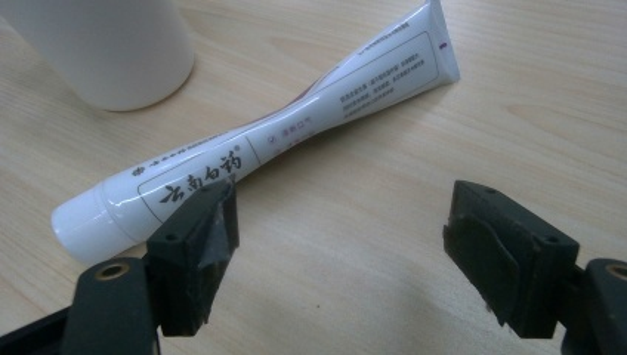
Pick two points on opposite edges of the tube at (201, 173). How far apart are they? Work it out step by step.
Real size ≈ 19.5 cm
Endpoints: (66, 249), (449, 36)
Apparent size = √((449 − 66)² + (249 − 36)²) = 438 px
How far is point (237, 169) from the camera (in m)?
0.13
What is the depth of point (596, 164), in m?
0.15
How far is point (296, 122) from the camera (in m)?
0.13
